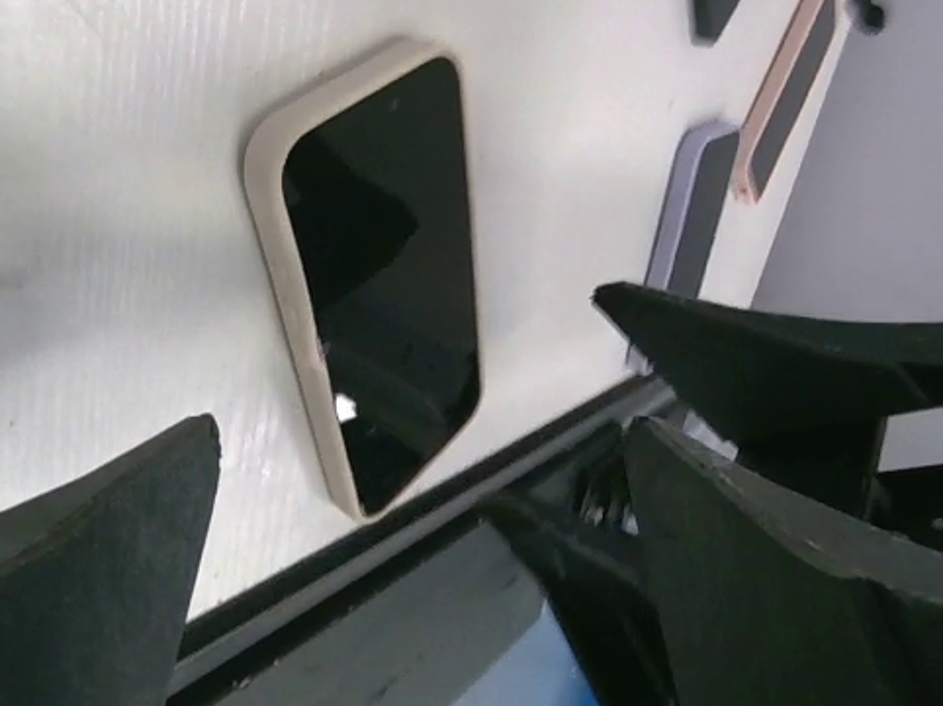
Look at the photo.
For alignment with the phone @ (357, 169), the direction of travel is left.
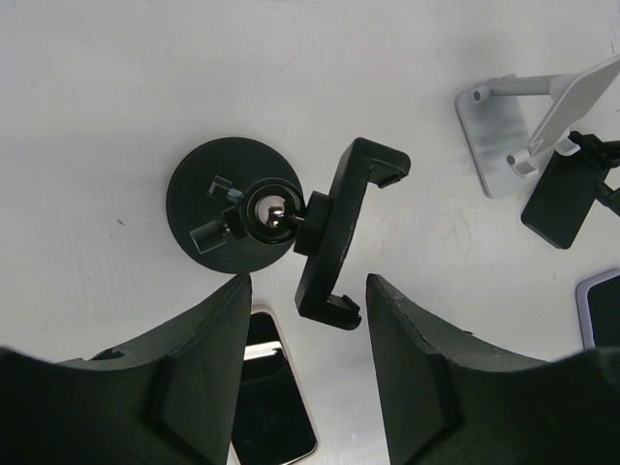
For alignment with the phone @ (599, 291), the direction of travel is right.
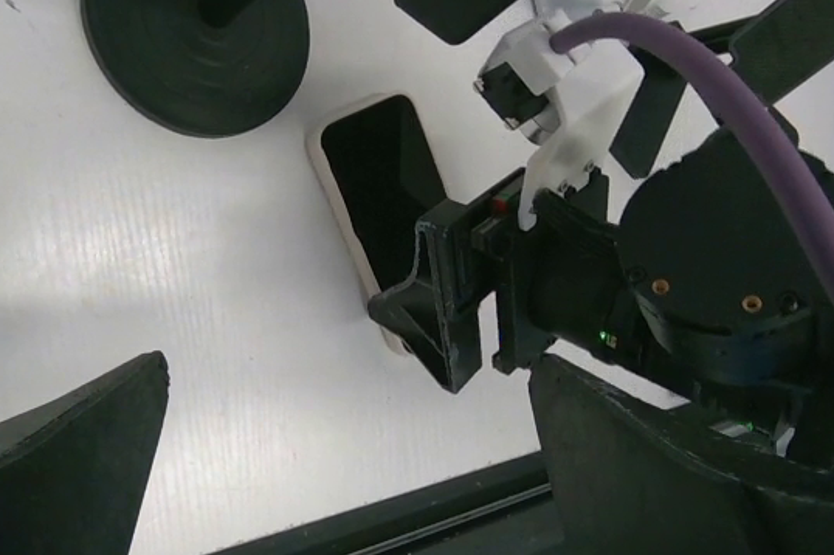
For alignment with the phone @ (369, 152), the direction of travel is right.
